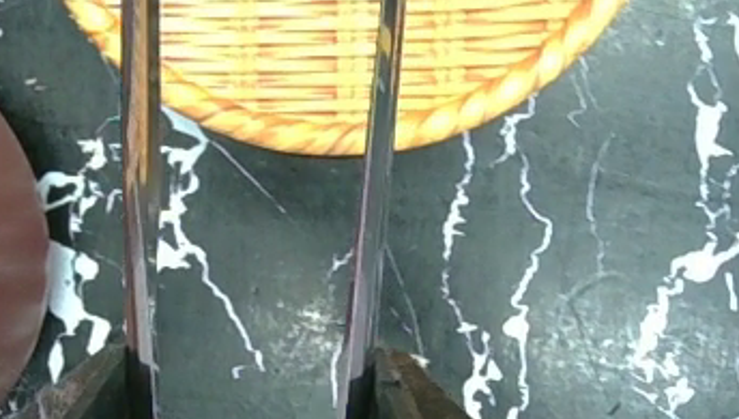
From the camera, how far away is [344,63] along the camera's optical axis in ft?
0.86

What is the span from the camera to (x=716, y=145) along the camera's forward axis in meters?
0.28

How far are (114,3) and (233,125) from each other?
0.157 ft

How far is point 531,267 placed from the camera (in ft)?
0.94

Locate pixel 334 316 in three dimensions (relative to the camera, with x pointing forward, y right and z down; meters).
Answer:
(0.289, -0.011, 0.033)

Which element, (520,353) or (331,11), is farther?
(520,353)

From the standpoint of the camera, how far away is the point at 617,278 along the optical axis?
0.28 meters

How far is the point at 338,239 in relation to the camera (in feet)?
0.94

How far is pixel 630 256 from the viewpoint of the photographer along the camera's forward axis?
28.4 centimetres

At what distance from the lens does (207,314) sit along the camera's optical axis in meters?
0.29

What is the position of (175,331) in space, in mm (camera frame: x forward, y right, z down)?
(291, -62, 39)

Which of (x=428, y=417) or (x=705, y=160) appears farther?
(x=705, y=160)

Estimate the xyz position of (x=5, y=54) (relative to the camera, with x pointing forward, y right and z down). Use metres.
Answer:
(0.280, -0.112, -0.047)

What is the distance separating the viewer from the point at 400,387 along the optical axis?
121mm

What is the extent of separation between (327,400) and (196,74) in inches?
4.30

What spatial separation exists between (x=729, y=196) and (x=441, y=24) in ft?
0.33

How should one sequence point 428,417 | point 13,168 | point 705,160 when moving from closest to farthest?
point 428,417, point 13,168, point 705,160

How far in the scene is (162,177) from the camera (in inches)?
11.19

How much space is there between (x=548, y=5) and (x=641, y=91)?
4.3 cm

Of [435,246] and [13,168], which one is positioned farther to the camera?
[435,246]

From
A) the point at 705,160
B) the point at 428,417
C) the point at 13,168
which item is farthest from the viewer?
the point at 705,160

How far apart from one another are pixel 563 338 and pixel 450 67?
0.298 feet

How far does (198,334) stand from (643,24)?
16.1 centimetres
